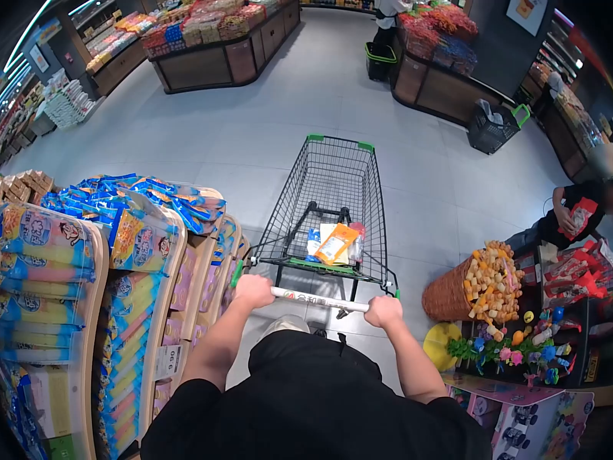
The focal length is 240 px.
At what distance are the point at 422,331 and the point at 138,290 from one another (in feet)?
5.830

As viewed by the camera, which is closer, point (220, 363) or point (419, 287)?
point (220, 363)

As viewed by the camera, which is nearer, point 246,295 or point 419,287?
point 246,295

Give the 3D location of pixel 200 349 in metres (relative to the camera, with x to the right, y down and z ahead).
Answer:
(-0.216, 0.242, 0.399)

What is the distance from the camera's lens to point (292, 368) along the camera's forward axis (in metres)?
0.417

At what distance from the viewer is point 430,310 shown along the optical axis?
4.848 feet

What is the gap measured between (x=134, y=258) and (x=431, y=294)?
1.729m

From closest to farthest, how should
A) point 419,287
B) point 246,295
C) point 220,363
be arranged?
1. point 220,363
2. point 246,295
3. point 419,287

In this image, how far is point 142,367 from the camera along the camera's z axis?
20.53 inches

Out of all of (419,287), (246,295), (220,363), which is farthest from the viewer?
(419,287)

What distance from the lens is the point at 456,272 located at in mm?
1141

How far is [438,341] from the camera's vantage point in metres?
1.372

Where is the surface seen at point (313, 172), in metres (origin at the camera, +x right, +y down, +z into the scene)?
(0.042, -0.326, 1.305)

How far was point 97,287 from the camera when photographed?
0.353 metres

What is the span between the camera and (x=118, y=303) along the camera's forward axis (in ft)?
1.598

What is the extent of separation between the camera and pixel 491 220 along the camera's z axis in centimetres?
183.0

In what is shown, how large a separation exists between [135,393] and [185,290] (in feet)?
1.554

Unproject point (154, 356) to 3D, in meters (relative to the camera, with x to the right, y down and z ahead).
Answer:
(-0.501, 0.412, 0.570)

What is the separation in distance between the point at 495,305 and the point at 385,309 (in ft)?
2.552

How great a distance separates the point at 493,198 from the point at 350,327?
6.746 ft

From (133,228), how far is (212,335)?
14.05 inches

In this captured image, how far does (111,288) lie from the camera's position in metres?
0.500
